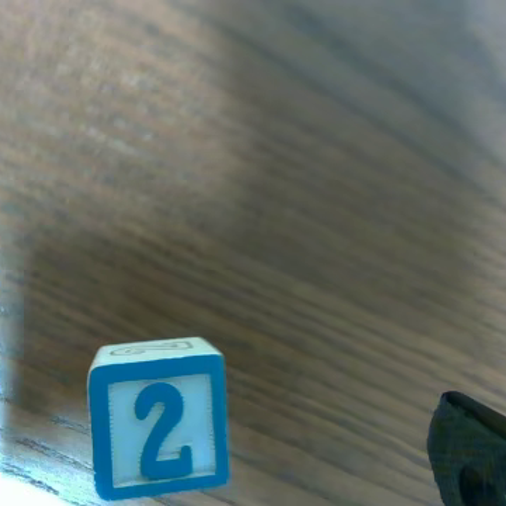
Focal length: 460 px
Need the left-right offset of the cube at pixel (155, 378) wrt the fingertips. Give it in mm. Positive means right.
-10

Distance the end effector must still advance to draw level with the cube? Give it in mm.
6

